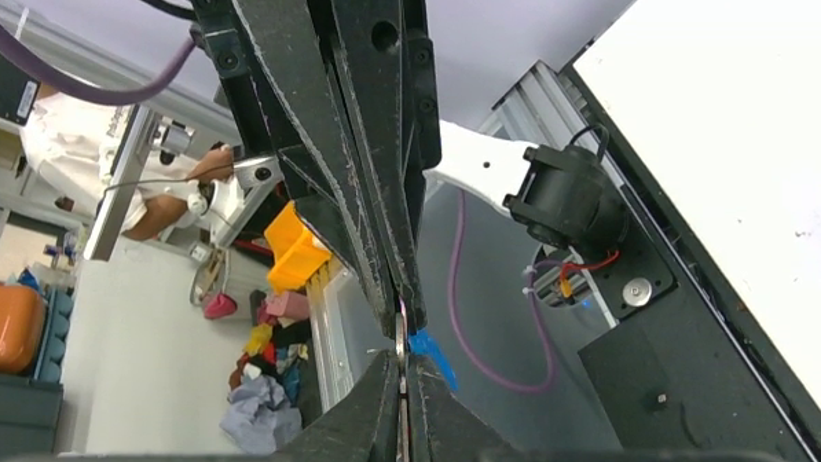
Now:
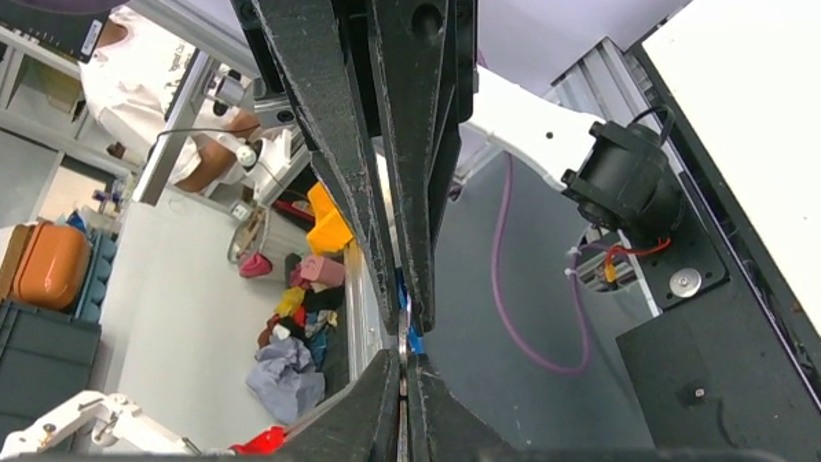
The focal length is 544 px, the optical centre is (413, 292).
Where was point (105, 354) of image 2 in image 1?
[69, 413]
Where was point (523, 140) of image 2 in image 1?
[461, 172]
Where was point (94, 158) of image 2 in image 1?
[42, 213]
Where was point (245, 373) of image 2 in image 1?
[218, 417]
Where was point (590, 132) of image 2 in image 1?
[525, 157]
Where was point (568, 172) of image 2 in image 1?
[508, 197]
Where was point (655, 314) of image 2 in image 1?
[612, 325]
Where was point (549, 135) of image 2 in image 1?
[486, 165]
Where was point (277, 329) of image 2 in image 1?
[247, 368]
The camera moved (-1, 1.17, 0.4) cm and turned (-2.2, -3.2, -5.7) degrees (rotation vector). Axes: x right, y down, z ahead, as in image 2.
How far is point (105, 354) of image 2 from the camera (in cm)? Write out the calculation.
Same point in image 1: (69, 413)
Lens distortion: small
Without the rotation = (69, 413) rotated by (2.2, 3.2, 5.7) degrees = (103, 356)
Shift in x = 103 − 105 = -2 px, too small to triangulate
Depth ≈ 211.2 cm
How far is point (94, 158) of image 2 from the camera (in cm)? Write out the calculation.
Same point in image 1: (42, 213)
Lens distortion: small
Without the rotation = (42, 213) rotated by (2.2, 3.2, 5.7) degrees = (93, 161)
Shift in y = 161 − 158 = 3 px, too small to triangulate
Depth ≈ 266.0 cm
